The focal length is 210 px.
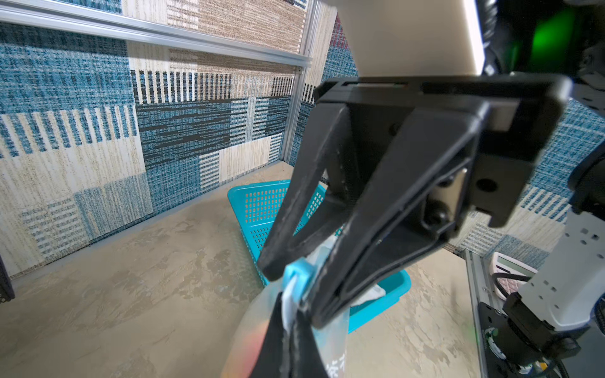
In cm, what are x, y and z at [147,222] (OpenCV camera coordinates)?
(-35.6, 9.3, 52.7)

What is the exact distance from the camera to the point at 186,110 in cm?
52.0

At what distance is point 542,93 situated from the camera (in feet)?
0.24

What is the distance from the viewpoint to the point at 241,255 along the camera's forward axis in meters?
0.49

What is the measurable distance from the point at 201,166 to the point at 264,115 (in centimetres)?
28.2

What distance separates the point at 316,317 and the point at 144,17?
51.2cm

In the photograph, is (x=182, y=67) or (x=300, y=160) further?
(x=182, y=67)

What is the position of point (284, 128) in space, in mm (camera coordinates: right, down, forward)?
(-28, -212, 898)

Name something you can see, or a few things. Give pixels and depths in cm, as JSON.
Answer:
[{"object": "light-blue slider", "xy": [297, 272], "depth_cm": 9.5}]

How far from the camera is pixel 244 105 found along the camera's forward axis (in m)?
0.66

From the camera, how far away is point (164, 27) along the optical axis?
14.38 inches

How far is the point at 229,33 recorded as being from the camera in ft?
1.69

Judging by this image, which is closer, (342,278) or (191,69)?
(342,278)

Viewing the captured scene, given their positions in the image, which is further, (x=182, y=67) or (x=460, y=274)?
(x=460, y=274)

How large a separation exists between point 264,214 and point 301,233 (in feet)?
1.54

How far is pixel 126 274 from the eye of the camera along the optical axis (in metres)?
0.40

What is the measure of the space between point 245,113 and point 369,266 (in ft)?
2.18

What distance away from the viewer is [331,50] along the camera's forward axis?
0.72 metres
